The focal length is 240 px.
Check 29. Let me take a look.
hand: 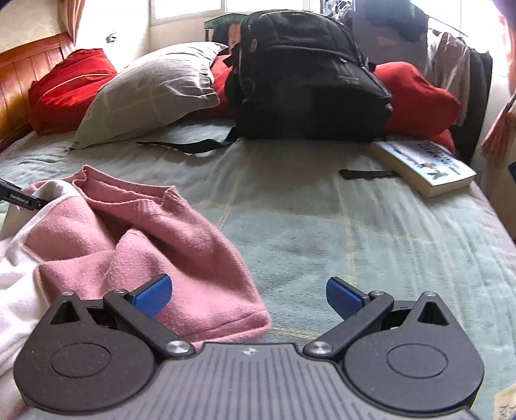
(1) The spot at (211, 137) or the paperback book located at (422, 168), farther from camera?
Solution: the spot at (211, 137)
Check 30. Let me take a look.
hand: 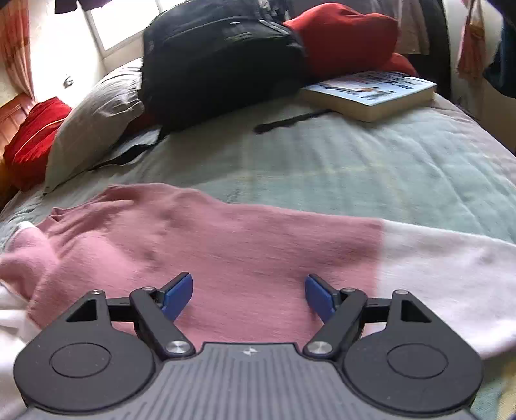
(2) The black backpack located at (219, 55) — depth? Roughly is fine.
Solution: 33 centimeters
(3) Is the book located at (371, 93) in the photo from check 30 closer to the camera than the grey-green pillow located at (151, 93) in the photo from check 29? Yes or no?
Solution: yes
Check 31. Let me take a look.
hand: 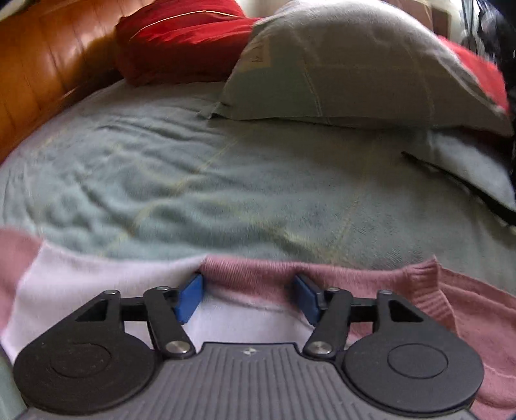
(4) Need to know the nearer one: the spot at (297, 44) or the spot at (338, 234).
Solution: the spot at (338, 234)
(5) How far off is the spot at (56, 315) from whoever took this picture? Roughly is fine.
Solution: 11 centimeters
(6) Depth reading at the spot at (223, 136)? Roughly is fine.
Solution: 29 centimeters
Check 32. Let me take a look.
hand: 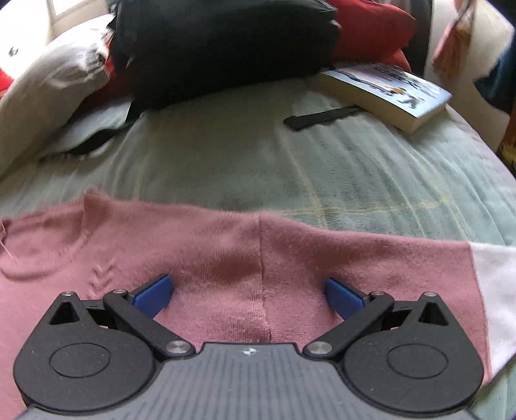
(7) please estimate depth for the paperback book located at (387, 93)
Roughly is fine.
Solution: 29 centimeters
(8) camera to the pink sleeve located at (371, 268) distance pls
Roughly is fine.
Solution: 14 centimeters
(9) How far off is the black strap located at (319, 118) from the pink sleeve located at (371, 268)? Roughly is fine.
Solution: 21 centimeters
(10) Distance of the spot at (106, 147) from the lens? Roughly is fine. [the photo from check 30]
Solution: 53 centimeters
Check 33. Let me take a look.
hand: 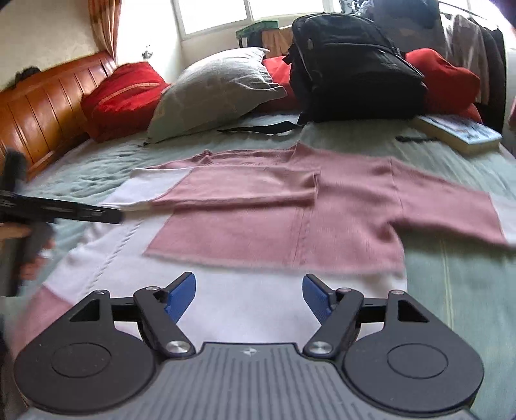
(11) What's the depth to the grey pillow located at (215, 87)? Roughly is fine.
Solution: 61 centimeters
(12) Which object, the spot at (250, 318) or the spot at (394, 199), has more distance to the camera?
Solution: the spot at (394, 199)
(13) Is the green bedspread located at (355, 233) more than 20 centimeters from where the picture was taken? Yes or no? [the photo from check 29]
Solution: yes
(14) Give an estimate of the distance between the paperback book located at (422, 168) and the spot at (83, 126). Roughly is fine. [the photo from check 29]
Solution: 85 centimeters
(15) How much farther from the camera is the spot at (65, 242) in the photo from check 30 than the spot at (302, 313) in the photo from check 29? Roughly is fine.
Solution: 6 centimeters
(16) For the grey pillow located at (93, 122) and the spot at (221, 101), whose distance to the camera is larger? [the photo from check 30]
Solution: the grey pillow located at (93, 122)
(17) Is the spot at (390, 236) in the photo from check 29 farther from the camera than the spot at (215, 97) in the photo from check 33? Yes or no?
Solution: no
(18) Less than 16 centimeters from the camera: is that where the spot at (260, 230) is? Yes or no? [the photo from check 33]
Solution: no
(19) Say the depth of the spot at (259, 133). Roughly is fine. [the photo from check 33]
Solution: 54 centimeters
